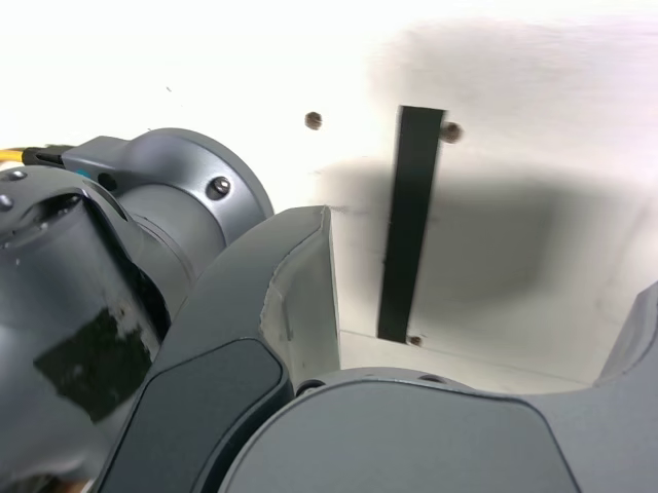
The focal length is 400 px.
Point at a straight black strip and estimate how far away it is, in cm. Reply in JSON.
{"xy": [418, 128], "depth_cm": 18.2}
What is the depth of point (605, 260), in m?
0.193
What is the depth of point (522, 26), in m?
0.151
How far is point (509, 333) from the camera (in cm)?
23.4
